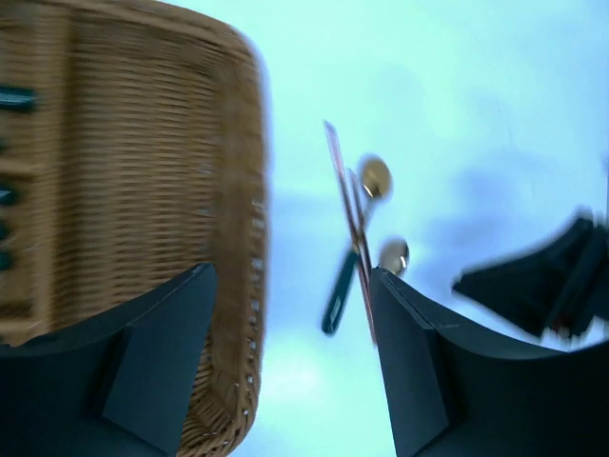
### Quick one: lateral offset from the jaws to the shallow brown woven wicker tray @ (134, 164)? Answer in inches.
Close to 4.6 inches left.

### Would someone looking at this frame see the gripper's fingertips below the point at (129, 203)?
Yes.

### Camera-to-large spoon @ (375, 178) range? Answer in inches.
Depth: 15.2 inches.

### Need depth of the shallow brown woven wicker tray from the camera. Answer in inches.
10.5 inches, roughly.

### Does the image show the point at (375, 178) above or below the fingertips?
The point at (375, 178) appears above the fingertips in the image.

